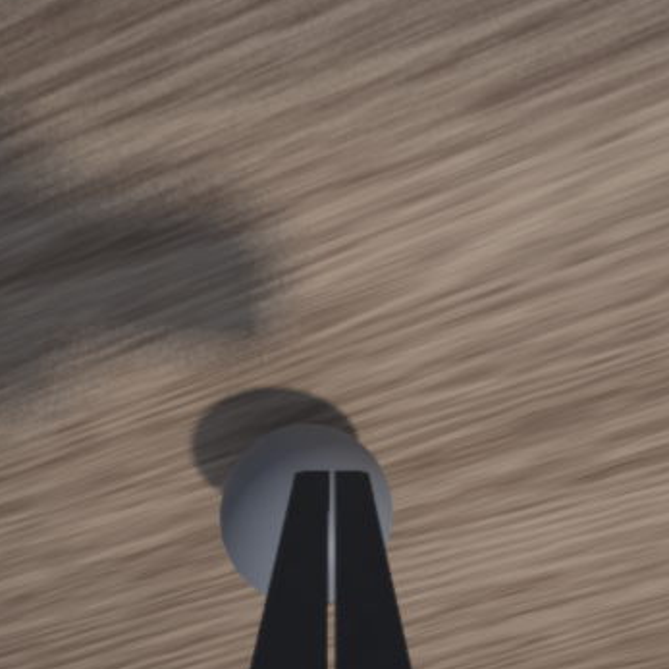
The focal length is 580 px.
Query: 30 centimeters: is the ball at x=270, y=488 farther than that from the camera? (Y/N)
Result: N
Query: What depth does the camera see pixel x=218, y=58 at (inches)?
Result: 4.7 inches.
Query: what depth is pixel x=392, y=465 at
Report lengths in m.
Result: Close to 0.173 meters.
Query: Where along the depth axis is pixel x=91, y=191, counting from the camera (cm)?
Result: It's 13.3 centimeters away.
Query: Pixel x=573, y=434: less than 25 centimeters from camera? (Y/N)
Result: Y
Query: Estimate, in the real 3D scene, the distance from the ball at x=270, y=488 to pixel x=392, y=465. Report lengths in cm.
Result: About 5.1 centimeters apart.
